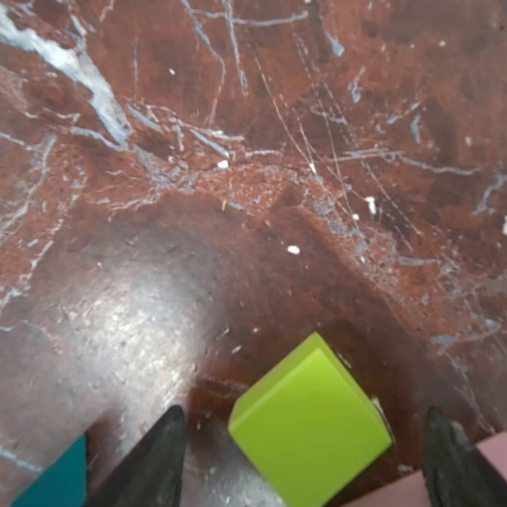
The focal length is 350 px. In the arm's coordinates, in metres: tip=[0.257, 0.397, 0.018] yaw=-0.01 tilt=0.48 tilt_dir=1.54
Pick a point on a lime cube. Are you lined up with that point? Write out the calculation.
Lime cube: pixel (308, 426)
Spot straight below the gripper: (296, 423)
Error right in the image ~ 0.003 m
Error up in the image ~ 0.002 m
Image right, in the arm's axes = (cos(yaw), sin(yaw)) = (cos(-0.01), sin(-0.01)) = (1.000, -0.010)
Image up, in the arm's axes = (-sin(yaw), cos(yaw)) = (0.010, 1.000)
Move = error right * image right + error up * image up = 0.003 * (1.000, -0.010) + 0.002 * (0.010, 1.000) = (0.003, 0.002) m
Goal = tip + move = (0.257, 0.397) + (0.003, 0.002) = (0.260, 0.399) m
Distance to move = sqrt(0.003**2 + 0.002**2) = 0.004 m
Lined up (within 0.02 m)? 0.004 < 0.02, so yes
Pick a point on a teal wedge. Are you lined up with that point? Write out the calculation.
Teal wedge: pixel (49, 490)
Spot straight below the gripper: (296, 423)
Error right in the image ~ -0.060 m
Error up in the image ~ -0.010 m
Image right, in the arm's axes = (cos(yaw), sin(yaw)) = (cos(-0.01), sin(-0.01)) = (1.000, -0.010)
Image up, in the arm's axes = (-sin(yaw), cos(yaw)) = (0.010, 1.000)
Move = error right * image right + error up * image up = -0.060 * (1.000, -0.010) + (-0.010) * (0.010, 1.000) = (-0.060, -0.009) m
Goal = tip + move = (0.257, 0.397) + (-0.060, -0.009) = (0.197, 0.388) m
Distance to move = sqrt((-0.060)**2 + (-0.009)**2) = 0.061 m
Lined up (within 0.02 m)? 0.061 >= 0.02, so no
